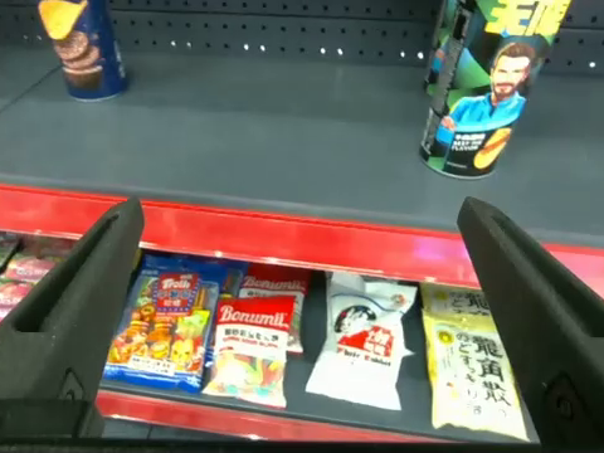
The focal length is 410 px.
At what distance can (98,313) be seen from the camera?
8.9cm

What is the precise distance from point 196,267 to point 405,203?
51.7 cm

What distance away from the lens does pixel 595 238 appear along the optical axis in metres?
0.314

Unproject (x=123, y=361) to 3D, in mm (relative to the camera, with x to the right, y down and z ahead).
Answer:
(-277, 210, 621)

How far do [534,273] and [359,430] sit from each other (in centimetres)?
58.0

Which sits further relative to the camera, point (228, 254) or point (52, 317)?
point (228, 254)

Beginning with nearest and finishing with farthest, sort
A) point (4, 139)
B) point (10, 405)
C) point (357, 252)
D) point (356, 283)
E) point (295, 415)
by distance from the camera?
point (10, 405) < point (357, 252) < point (4, 139) < point (295, 415) < point (356, 283)

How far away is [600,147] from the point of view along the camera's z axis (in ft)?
1.333

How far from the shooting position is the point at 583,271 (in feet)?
1.049

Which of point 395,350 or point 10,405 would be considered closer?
point 10,405

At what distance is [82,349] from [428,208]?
0.284 meters

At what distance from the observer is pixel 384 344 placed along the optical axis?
0.664m

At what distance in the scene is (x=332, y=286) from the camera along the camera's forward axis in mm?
718

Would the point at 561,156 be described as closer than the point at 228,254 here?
No

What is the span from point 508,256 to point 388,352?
23.56 inches

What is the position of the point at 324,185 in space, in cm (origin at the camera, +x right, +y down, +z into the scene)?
(1.7, -3.3, 33.7)

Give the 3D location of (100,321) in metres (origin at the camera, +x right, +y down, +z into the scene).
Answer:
(-0.046, 0.021, 0.090)

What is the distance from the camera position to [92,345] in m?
0.086

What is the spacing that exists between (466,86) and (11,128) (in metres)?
0.405

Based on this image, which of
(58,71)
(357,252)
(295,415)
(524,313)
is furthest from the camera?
(295,415)

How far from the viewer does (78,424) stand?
60 mm

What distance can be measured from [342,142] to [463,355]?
46.6cm

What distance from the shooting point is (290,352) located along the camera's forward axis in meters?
0.684
